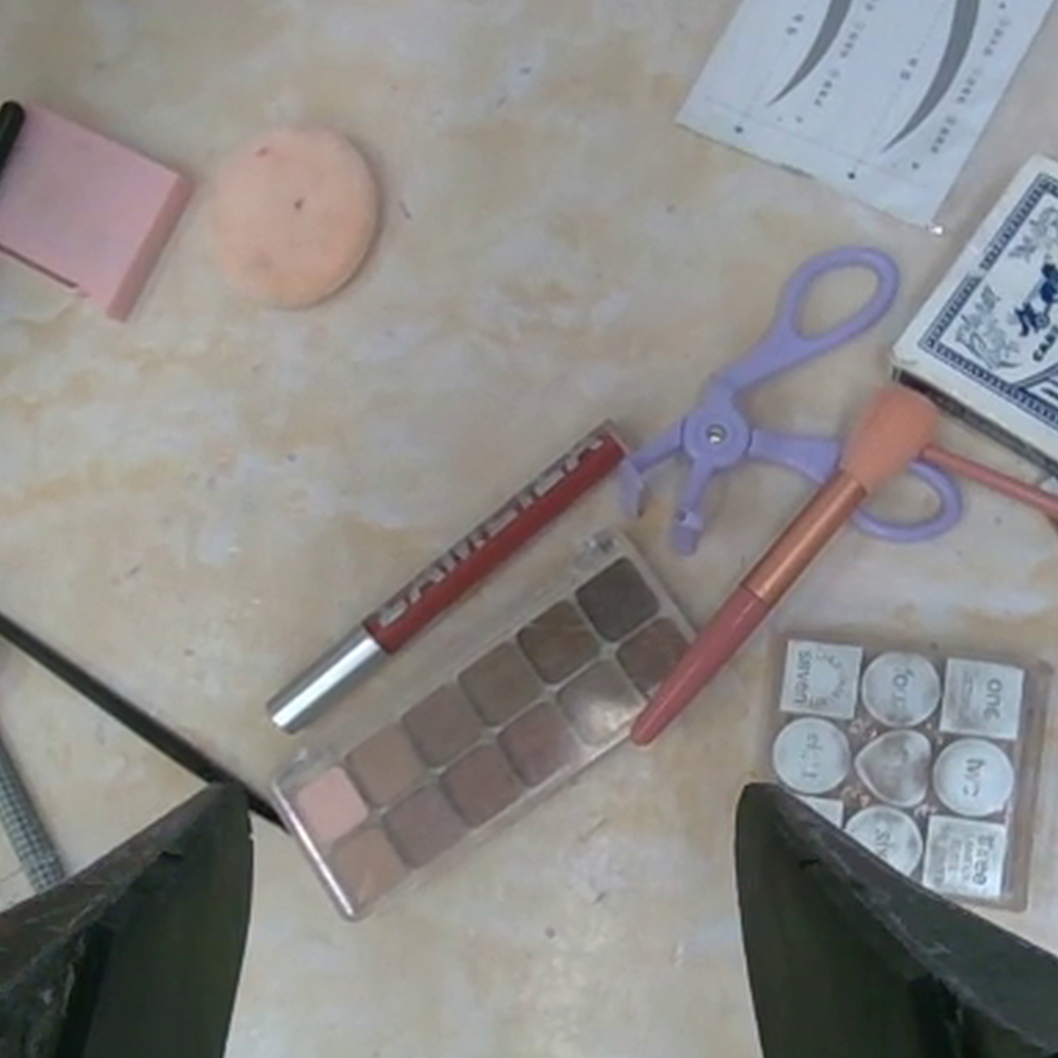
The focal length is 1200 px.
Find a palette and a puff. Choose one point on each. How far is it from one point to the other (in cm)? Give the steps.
Palette: at (486, 720), depth ≈ 34.6 cm
Puff: at (290, 216), depth ≈ 36.8 cm
Offset in the image plane ≈ 16.6 cm
Depth offset = 36.8 − 34.6 = 2.2 cm
Total distance = √(offset in the image plane² + depth offset²) = √(16.6² + 2.2²) = 16.7 cm
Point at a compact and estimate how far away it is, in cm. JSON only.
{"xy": [81, 213], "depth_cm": 39.0}
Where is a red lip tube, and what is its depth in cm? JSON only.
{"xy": [458, 571], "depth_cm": 34.5}
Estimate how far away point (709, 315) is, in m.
0.346
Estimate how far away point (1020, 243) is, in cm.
30.9
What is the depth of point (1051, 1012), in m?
0.079
